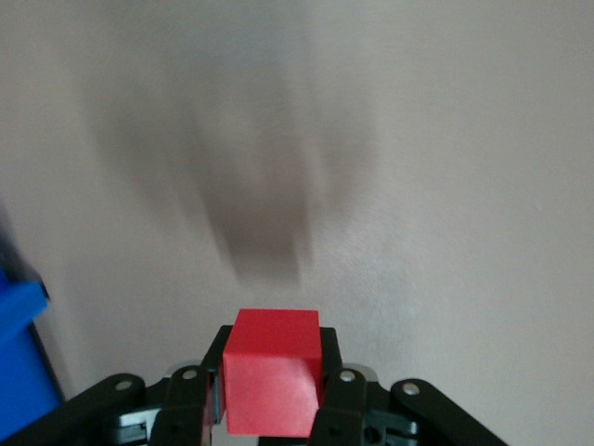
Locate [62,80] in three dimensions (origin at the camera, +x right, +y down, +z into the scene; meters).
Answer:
(-0.114, -0.071, 0.172)

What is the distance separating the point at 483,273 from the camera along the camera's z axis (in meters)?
0.191

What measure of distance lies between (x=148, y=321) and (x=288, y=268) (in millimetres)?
92

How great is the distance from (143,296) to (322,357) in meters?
0.124

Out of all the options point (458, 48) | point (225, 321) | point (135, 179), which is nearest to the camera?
point (458, 48)

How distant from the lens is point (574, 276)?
18.8 centimetres

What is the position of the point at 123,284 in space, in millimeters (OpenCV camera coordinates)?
(-101, 33, 205)

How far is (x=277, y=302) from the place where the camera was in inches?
8.01

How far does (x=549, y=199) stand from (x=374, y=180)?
8.7cm

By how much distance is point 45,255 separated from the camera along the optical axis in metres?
0.201

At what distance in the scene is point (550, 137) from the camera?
0.167 m

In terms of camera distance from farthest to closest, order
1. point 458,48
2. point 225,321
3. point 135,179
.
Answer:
point 225,321 > point 135,179 > point 458,48

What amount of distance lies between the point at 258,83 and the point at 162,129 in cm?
5.3

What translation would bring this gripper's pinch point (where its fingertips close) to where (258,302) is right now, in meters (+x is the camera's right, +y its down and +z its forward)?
(-0.013, -0.019, 0.040)

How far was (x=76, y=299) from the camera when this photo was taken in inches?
8.23

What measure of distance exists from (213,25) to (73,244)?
5.44 inches

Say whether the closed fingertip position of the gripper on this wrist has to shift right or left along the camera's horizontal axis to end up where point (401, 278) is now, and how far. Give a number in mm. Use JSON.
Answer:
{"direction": "right", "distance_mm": 65}

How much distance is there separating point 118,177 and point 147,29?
7.2cm

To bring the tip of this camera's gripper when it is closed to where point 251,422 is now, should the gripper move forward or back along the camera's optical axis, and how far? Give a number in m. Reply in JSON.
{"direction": "back", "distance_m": 0.040}

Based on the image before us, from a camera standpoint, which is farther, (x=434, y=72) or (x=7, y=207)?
(x=7, y=207)

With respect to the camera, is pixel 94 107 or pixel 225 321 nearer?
pixel 94 107

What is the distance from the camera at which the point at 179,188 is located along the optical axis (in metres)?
0.186

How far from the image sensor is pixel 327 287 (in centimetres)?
19.9

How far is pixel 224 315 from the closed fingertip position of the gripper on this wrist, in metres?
0.056

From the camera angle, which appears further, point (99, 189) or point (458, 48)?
point (99, 189)

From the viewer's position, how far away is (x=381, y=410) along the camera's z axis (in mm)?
107

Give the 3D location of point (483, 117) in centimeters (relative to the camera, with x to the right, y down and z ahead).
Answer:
(8.5, -5.1, 16.6)
